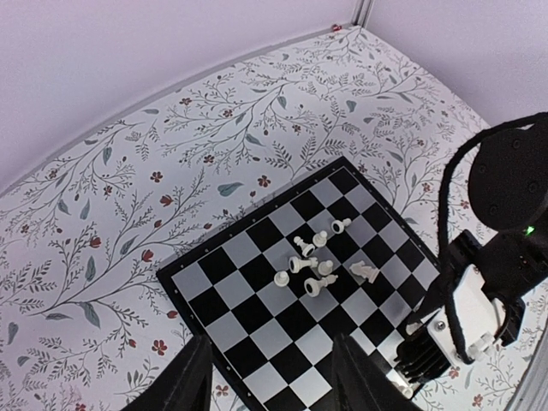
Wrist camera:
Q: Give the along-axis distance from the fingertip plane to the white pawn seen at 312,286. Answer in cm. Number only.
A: 15.6
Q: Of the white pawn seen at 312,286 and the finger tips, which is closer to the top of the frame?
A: the white pawn seen at 312,286
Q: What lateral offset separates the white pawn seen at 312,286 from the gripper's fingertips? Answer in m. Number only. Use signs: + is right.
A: 0.040
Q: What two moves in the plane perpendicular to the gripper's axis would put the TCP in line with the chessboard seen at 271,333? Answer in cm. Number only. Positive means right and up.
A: -0.1, -14.9
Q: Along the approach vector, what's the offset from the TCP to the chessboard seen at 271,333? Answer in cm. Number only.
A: 12.7
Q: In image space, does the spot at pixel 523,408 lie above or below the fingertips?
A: below
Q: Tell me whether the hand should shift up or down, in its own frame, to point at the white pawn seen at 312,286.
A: down
